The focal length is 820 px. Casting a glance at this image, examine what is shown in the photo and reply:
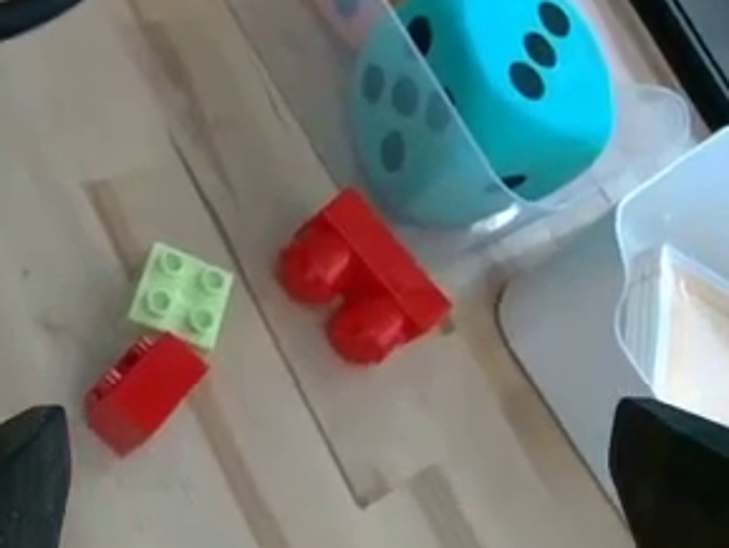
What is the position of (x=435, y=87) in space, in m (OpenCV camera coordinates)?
(0.024, -0.066, 0.301)

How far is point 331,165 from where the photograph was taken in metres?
0.365

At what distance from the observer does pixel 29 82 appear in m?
0.306

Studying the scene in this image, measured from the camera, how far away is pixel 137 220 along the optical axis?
30.8cm

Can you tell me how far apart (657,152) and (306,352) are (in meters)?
0.266

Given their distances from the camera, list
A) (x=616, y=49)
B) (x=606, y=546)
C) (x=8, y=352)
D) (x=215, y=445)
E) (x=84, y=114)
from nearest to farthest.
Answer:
(x=8, y=352)
(x=215, y=445)
(x=84, y=114)
(x=606, y=546)
(x=616, y=49)

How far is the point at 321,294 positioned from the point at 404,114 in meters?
0.075

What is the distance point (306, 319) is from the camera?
33.1cm

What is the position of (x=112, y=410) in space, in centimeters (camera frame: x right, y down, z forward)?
(-7.9, 4.2, 24.8)

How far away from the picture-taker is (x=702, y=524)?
9.1cm

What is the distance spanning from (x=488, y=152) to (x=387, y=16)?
64mm

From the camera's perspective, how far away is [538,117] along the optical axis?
319 mm

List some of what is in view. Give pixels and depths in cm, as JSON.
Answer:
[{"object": "dice", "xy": [478, 74], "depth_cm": 31.4}]

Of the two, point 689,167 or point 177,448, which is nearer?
point 177,448

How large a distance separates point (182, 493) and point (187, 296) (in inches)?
2.68

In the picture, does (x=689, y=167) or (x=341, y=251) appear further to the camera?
(x=689, y=167)

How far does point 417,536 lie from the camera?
0.318 meters

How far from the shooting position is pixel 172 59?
34.7 cm
